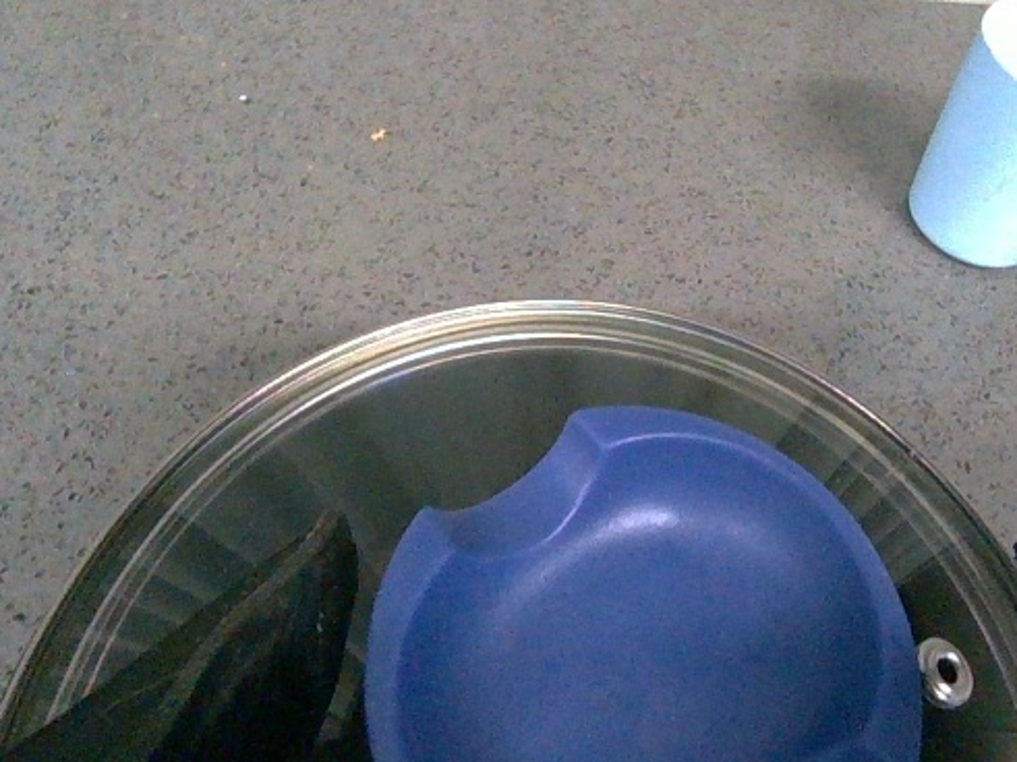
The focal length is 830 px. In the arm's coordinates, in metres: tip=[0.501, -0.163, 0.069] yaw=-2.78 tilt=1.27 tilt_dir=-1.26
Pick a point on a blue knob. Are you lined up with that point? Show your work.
Blue knob: at (634, 638)
Going straight down, the gripper lands at: (675, 546)
Gap right in the image ≈ -0.006 m
Gap up in the image ≈ -0.012 m
Image right, in the arm's axes = (cos(yaw), sin(yaw)) = (cos(-2.78), sin(-2.78)) = (-0.935, -0.354)
Image up, in the arm's axes = (-sin(yaw), cos(yaw)) = (0.354, -0.935)
Move = gap right × image right + gap up × image up = -0.006 × (-0.935, -0.354) + (-0.012) × (0.354, -0.935) = (0.001, 0.013) m
New position = tip + move = (0.501, -0.163) + (0.001, 0.013) = (0.502, -0.150) m
Length of the move = √(0.001² + 0.013²) = 0.013 m
Lined up (within 0.02 m)? 0.013 < 0.02, so yes
